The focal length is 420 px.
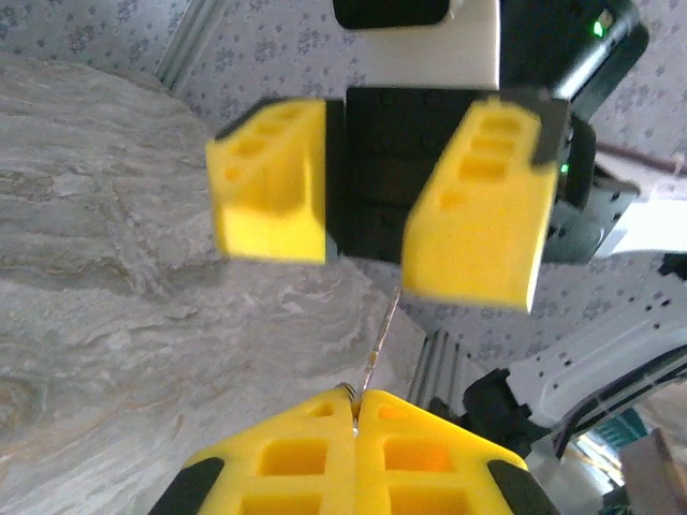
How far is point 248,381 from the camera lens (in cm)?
42.9

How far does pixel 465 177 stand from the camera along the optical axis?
0.10 metres

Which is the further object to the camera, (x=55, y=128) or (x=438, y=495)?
(x=55, y=128)

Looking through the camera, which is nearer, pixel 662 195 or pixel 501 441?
pixel 662 195

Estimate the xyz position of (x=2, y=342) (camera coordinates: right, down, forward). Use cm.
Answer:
(-25.5, 6.2, 30.7)

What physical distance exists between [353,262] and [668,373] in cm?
54.4

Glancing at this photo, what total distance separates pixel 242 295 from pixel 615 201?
40.1cm

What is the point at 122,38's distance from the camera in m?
0.69

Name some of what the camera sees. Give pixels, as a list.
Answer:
- thin key (379, 341)

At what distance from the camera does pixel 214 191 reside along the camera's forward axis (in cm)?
10.3

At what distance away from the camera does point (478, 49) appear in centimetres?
14.0

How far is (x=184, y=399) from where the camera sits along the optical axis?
1.211ft

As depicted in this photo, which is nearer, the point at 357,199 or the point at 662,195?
the point at 357,199

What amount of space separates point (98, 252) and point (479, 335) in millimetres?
653

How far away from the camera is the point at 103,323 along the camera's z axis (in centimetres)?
37.0

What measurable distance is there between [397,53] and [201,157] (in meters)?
0.60

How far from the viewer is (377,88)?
15.1cm

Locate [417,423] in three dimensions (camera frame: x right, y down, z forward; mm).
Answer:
(12, 29, 75)
